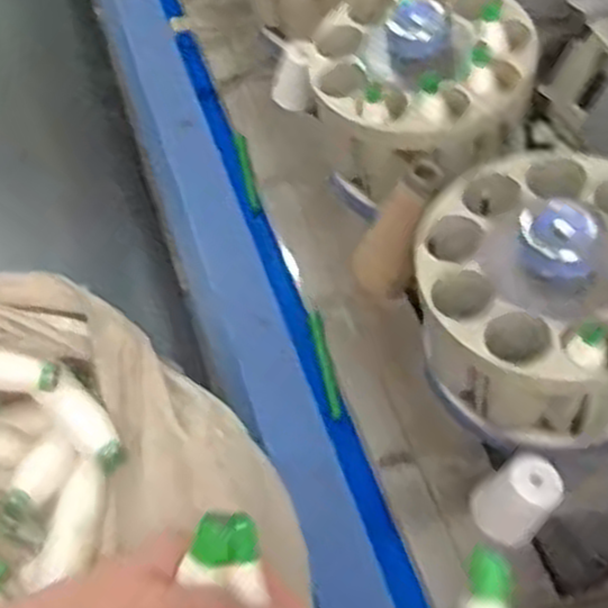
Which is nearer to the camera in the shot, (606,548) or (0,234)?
(606,548)

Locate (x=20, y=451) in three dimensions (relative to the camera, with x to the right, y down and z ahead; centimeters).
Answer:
(-24.5, 12.8, 73.3)

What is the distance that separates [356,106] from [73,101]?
127.1 centimetres

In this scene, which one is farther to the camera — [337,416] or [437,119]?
[337,416]

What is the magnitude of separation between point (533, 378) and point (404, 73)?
0.40 meters

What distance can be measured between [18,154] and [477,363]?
145.7 centimetres

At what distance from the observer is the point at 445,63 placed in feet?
3.24

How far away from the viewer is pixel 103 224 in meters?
1.97

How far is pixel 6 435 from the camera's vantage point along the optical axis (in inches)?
29.20

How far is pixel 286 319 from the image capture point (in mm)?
1438

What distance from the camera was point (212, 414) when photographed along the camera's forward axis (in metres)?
0.69

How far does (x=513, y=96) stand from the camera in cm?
96.9

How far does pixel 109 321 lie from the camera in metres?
0.73

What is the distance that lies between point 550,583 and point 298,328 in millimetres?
525

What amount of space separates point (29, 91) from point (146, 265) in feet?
1.71

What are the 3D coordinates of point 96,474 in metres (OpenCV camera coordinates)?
(-0.170, 0.139, 0.700)

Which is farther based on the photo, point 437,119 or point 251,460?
point 437,119

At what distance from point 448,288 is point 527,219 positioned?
0.10 metres

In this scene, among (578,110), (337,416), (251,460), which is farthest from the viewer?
(337,416)

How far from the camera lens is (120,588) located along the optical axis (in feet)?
1.30

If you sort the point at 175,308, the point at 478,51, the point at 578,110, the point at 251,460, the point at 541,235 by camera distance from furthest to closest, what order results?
1. the point at 175,308
2. the point at 578,110
3. the point at 478,51
4. the point at 541,235
5. the point at 251,460

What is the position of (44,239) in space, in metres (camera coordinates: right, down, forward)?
(-0.616, -0.152, 2.000)

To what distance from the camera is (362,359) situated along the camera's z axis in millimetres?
1483
